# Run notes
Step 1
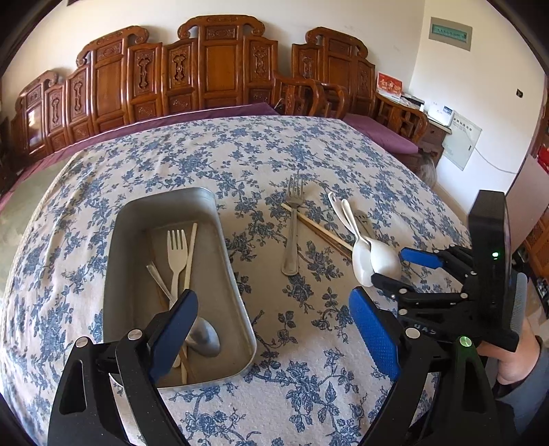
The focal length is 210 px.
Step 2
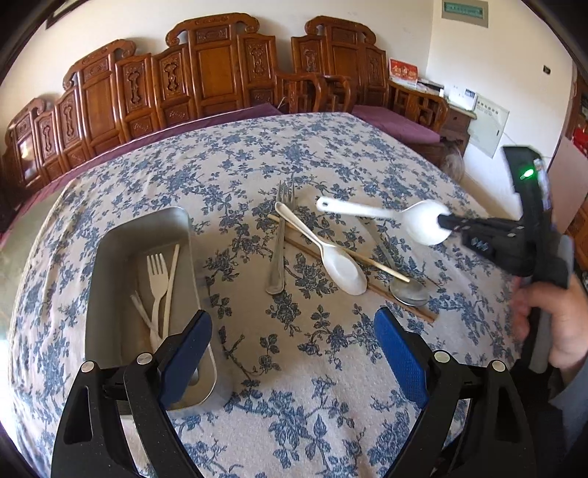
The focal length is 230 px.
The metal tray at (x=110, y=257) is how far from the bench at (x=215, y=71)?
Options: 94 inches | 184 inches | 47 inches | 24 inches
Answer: 47 inches
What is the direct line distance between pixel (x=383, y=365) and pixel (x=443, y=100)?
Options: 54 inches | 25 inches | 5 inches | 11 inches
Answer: 54 inches
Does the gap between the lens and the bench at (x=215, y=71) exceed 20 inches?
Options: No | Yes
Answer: Yes
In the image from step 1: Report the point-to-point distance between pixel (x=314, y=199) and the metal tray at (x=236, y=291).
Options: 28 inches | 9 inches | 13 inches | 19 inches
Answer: 9 inches
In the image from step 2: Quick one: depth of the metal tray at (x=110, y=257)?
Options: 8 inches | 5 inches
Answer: 8 inches
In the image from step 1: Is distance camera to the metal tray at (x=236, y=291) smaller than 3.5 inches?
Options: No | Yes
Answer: No
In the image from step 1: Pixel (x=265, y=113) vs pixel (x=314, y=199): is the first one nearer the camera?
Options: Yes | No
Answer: No
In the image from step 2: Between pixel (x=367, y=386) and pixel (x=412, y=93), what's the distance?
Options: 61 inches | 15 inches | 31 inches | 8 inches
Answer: 61 inches
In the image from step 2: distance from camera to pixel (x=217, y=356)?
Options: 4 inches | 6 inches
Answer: 6 inches
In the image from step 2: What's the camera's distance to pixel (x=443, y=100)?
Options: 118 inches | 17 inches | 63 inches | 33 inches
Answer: 33 inches
